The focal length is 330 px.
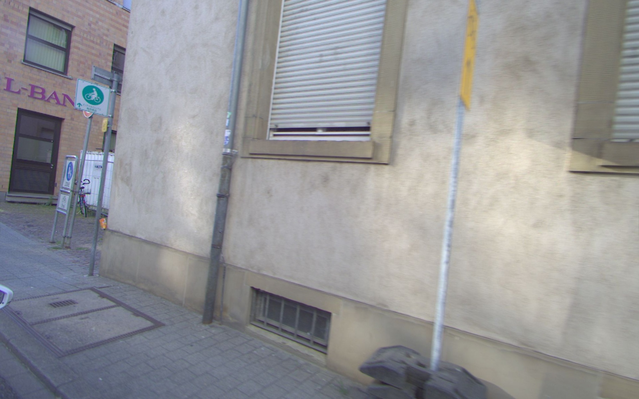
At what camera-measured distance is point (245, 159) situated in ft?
11.6

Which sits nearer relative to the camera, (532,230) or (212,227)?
(532,230)

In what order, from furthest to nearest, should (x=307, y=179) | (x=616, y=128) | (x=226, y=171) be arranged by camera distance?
(x=226, y=171) > (x=307, y=179) > (x=616, y=128)

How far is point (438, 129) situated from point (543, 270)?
3.85 ft

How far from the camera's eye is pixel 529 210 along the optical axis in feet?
7.28

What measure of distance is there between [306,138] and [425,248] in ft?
5.38

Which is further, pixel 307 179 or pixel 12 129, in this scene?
pixel 12 129

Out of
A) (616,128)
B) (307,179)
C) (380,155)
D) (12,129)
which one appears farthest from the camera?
(12,129)

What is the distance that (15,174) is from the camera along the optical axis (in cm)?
1295

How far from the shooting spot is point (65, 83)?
1362cm

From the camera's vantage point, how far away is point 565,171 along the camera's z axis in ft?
6.94

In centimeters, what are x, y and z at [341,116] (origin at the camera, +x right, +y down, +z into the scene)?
(20, -86, 319)

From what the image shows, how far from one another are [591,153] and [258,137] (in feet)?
9.21

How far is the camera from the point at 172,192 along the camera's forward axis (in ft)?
13.8

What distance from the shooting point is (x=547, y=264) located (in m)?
2.14

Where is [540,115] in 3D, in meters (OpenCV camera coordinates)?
(1.47, -0.60, 2.20)

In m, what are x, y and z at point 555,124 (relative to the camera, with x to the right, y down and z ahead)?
(1.53, -0.53, 2.14)

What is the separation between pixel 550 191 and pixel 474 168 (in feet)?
1.59

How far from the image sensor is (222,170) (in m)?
3.52

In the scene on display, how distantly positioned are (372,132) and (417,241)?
3.23 feet

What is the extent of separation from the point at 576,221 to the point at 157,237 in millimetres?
4375

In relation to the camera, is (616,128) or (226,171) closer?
(616,128)

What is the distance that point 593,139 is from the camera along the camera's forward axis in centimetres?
203
